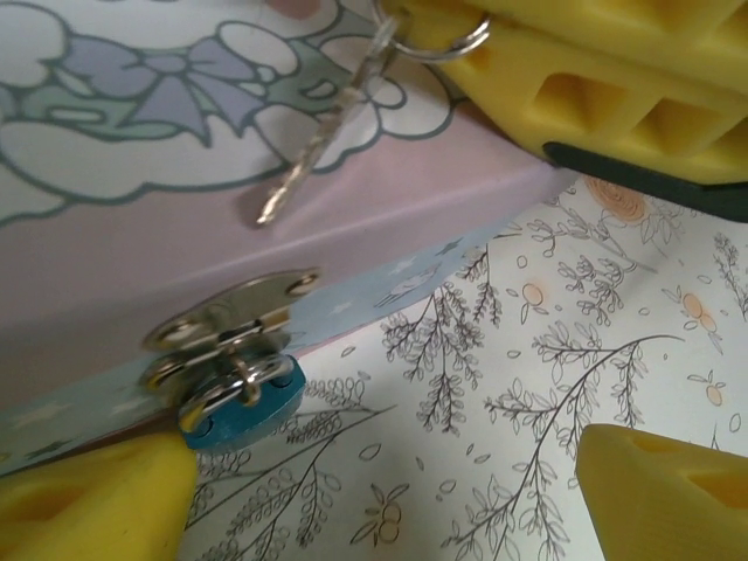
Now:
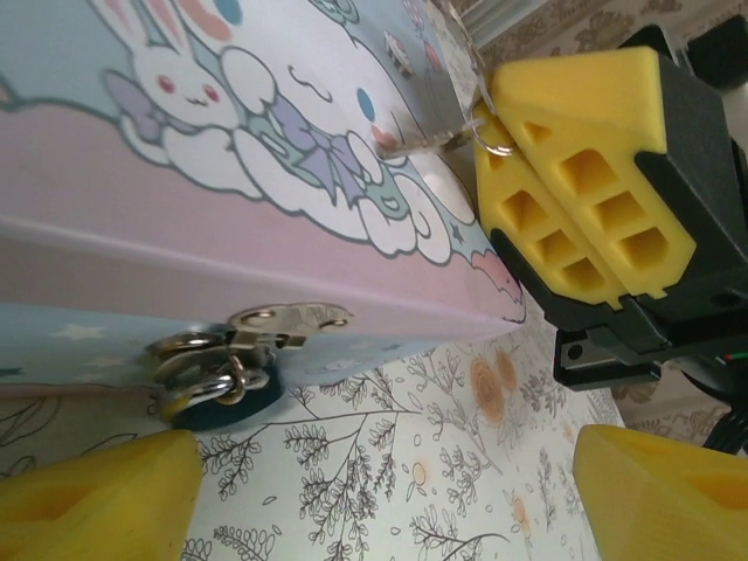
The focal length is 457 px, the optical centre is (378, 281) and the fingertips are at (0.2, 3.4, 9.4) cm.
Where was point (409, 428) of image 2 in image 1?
[507, 252]
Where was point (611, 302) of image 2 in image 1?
out of view
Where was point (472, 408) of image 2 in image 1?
[595, 213]
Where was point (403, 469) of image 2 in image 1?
[509, 293]
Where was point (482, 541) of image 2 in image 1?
[640, 345]
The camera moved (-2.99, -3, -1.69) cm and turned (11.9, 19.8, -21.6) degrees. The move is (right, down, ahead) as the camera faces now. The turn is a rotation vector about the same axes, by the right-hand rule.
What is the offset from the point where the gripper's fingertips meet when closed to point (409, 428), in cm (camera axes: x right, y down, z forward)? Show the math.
Match in image 1: (507, 252)
Lens distortion: small
With the camera's turn undone = (507, 252) rotated by (-11.9, -19.8, 21.6) degrees = (333, 365)
Disparity in x = 333 - 409 = -76 px
Pixels from centre = 333 - 378 = -45 px
Depth = (focal length * move right - pixels from centre * move ahead) / disparity = (457 * (-2.99) - (-45) * (-1.69)) / (-76) = (-1366.43 - 76.05) / (-76) = -1442.48 / (-76) = 19.0 cm
Right of the camera = (x - centre x) * depth / focal length = (409 - 378) * 19.0 / 457 = 1.3 cm
Down from the camera = (y - centre y) * depth / focal length = (428 - 281) * 19.0 / 457 = 6.1 cm
From the fingertips = (right, down, depth) - fingertips = (1.3, 6.1, 19.0) - (0.2, 3.4, 9.4) = (1.1, 2.7, 9.6) cm
Would closing now pinch that exact spot? no
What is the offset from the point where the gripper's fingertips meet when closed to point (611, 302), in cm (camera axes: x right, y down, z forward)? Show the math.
Match in image 1: out of view, so can't triangulate
Estimated depth ~ 11.9 cm
Right of the camera = (x - centre x) * depth / focal length = (611 - 378) * 11.9 / 457 = 6.1 cm
Down from the camera = (y - centre y) * depth / focal length = (302 - 281) * 11.9 / 457 = 0.5 cm
From the fingertips = (right, down, depth) - fingertips = (6.1, 0.5, 11.9) - (0.2, 3.4, 9.4) = (5.9, -2.9, 2.5) cm
Would closing now pinch that exact spot? no
